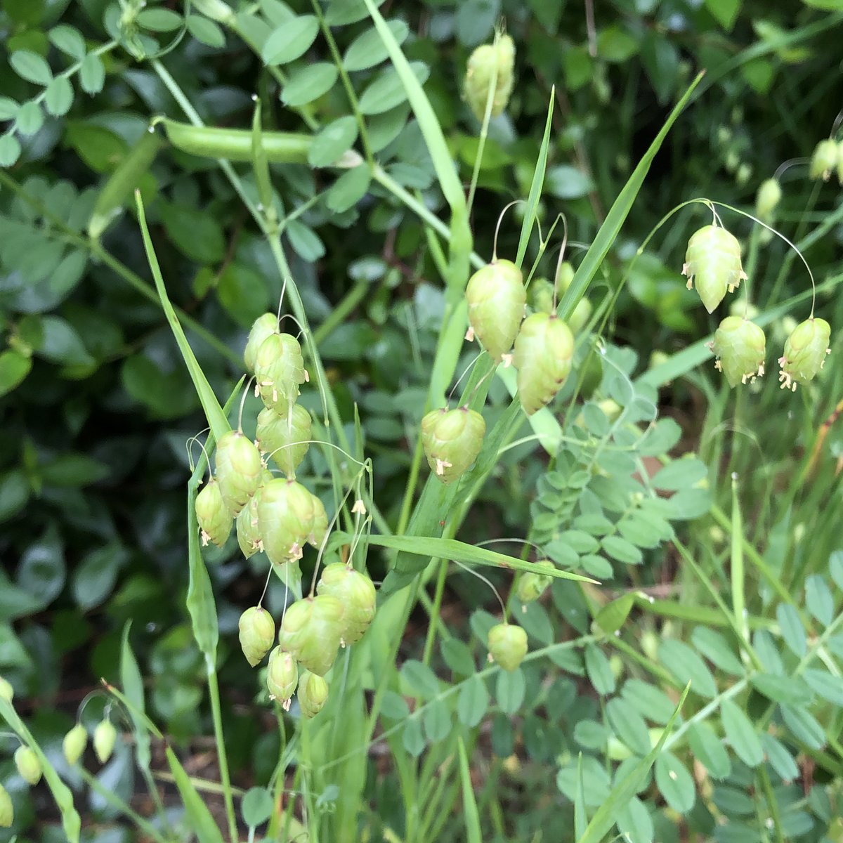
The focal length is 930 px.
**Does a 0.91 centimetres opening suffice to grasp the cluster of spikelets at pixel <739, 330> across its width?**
No

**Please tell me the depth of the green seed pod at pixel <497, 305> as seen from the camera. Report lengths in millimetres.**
150 millimetres

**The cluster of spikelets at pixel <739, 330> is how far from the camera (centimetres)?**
17.9 centimetres

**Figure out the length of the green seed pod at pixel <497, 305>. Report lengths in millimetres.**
16 millimetres

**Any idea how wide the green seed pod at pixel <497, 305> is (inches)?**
0.4 inches

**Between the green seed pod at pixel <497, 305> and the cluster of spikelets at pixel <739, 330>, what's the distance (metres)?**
0.057 metres

